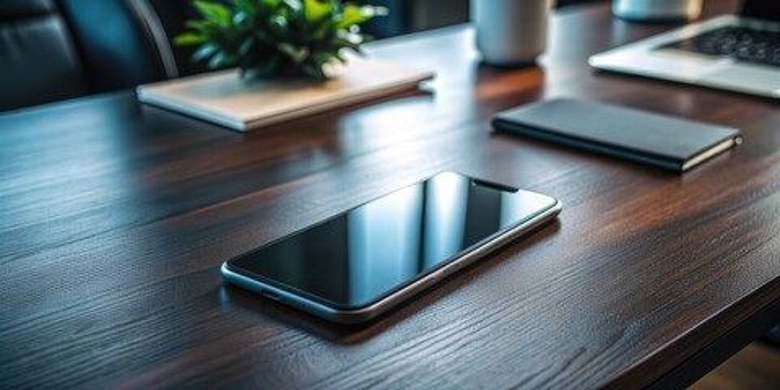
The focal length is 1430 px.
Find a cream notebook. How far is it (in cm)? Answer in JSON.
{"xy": [280, 93], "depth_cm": 80.7}
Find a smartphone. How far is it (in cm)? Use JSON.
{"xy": [390, 247], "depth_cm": 59.7}
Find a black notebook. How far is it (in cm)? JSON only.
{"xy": [619, 132], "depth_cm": 73.4}
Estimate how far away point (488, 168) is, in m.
0.70
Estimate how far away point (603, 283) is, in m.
0.58
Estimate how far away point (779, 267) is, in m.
0.60
